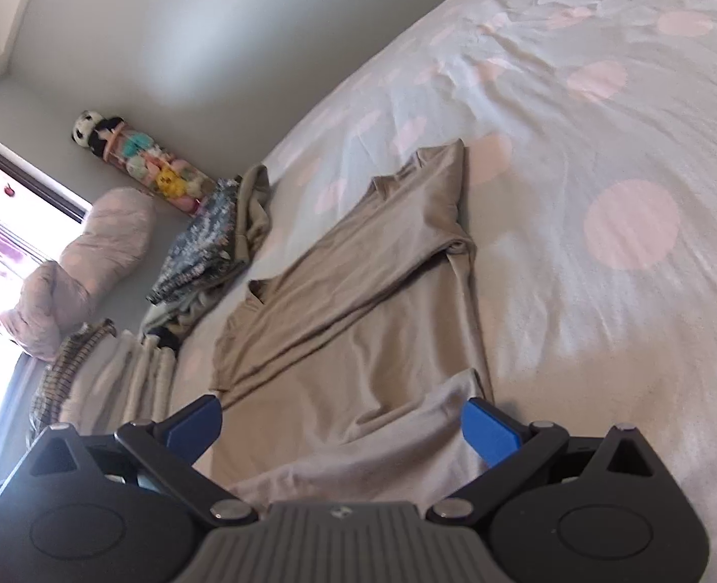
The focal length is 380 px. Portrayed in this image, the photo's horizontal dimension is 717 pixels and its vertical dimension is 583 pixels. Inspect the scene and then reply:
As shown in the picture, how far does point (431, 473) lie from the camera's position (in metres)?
0.205

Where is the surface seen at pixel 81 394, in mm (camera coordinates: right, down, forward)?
(-503, 181, 533)

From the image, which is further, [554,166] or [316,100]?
[316,100]

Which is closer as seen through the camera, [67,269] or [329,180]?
[329,180]

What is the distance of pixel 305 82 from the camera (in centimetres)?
173.3

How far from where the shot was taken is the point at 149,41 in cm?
148.7

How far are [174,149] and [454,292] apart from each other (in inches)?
89.47

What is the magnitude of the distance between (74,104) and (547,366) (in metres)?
2.712

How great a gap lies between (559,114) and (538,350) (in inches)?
9.04

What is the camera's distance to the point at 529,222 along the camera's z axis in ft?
0.861

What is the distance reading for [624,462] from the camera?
0.067 meters

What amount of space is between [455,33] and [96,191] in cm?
206.3

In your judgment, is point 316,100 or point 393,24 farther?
point 316,100

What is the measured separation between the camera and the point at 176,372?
721 mm

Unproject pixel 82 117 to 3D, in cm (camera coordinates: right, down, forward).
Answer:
(-166.4, -109.8, 167.4)

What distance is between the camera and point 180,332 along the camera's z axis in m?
0.762

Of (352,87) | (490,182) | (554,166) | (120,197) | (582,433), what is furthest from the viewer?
(120,197)

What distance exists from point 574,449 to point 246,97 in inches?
84.24

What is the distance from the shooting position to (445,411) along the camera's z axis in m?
0.199

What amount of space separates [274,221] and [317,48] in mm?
1389

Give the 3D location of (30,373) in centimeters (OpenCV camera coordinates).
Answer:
(-140.5, 33.1, 113.5)

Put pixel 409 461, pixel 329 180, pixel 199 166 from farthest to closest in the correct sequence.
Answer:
pixel 199 166, pixel 329 180, pixel 409 461

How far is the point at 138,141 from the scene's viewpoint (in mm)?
1823
